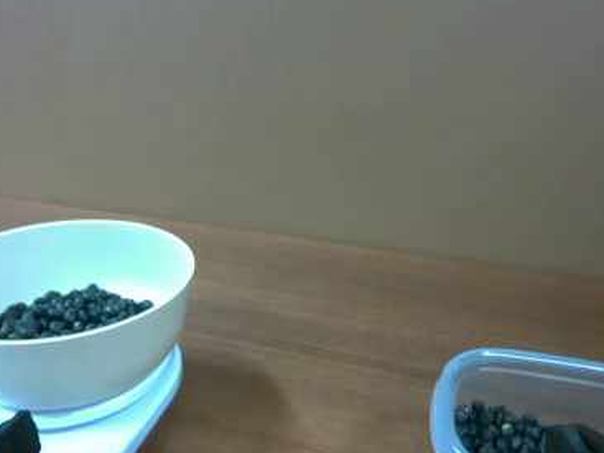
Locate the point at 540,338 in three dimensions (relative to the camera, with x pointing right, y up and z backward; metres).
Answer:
(0.213, -0.100, -0.470)

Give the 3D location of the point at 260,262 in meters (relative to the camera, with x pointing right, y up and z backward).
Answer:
(-0.045, -0.040, -0.589)

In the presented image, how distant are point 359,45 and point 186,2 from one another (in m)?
0.196

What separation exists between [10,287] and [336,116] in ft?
1.202

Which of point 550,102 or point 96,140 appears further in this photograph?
point 96,140

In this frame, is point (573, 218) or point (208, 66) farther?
point (208, 66)

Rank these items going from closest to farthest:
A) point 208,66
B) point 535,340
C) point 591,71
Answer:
point 535,340 < point 591,71 < point 208,66

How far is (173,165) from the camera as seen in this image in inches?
26.27

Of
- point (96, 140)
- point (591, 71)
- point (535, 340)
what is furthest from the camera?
point (96, 140)

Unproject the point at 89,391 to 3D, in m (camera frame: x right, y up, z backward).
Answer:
(-0.119, -0.093, -0.295)

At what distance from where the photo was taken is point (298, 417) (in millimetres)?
367

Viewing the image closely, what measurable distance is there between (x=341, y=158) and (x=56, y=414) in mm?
406

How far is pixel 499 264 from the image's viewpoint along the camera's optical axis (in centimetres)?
60.8

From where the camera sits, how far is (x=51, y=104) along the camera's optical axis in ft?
2.229

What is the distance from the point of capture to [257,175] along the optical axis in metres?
0.644

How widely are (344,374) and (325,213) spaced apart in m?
0.263

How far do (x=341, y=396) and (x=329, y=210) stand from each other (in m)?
0.286

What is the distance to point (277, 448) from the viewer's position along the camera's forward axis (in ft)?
1.110

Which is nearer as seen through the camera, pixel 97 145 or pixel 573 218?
pixel 573 218

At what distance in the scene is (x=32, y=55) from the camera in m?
0.661

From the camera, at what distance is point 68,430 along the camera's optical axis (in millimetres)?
312

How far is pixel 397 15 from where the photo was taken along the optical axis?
54.3cm

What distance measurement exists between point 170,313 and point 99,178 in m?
0.449
